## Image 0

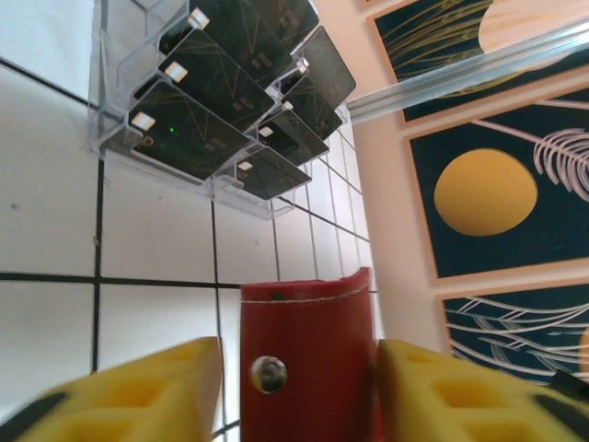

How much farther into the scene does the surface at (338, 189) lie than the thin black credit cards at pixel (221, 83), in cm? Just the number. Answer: 38.8
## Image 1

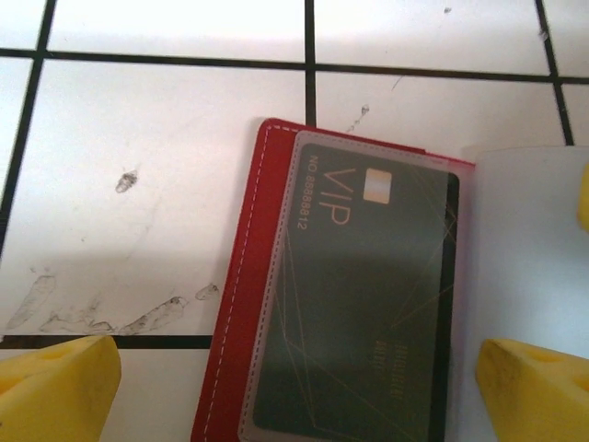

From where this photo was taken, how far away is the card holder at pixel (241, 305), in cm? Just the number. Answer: 10.6
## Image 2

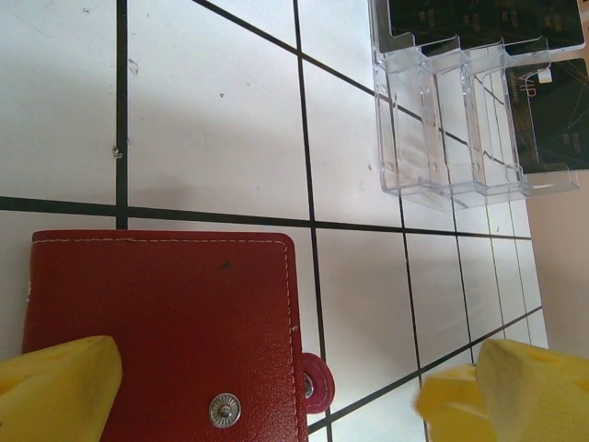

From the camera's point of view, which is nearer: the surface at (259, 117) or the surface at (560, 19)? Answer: surface at (259, 117)
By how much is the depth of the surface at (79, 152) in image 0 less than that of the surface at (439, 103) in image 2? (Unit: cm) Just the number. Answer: 16.1
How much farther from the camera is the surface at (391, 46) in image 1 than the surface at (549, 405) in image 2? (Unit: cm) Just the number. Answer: 7.5
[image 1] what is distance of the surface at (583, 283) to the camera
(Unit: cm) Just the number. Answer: 9.9
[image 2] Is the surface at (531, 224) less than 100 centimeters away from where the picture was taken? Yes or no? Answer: Yes
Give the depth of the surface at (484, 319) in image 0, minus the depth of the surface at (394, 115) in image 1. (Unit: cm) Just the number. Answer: 53.9
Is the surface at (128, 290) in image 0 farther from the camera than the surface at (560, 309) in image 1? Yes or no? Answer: Yes
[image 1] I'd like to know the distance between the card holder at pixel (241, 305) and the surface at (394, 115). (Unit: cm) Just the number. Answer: 8.8
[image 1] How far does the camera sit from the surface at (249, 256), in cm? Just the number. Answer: 11.0
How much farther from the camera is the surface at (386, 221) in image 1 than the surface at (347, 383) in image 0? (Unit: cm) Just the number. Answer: 3.8
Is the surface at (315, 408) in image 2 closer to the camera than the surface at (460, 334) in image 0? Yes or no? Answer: Yes
